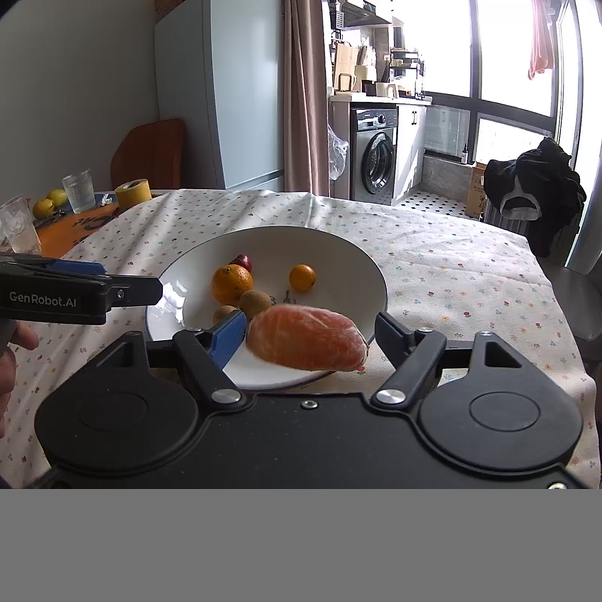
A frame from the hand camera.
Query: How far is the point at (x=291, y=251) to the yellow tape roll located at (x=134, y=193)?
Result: It comes to 15.7 in.
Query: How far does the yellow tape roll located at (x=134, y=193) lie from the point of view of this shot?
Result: It's roughly 19.0 in from the lens.
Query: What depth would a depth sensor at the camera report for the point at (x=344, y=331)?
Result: It's about 4.9 in away.
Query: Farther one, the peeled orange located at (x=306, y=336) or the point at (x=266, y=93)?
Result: Looks like the point at (x=266, y=93).
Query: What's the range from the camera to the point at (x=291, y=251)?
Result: Looks like 11.9 in.
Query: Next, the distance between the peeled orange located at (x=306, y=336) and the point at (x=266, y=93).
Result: They're about 44.5 in apart.
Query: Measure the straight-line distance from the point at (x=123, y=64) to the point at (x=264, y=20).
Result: Somewhere around 27.3 in.
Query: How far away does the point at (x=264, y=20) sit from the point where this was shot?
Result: It's about 33.3 in away.
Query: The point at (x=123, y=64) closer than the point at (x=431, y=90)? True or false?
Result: true
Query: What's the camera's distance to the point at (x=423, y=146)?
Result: Around 94.4 in.
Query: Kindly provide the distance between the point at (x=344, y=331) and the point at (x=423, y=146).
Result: Somewhere around 106.5 in.
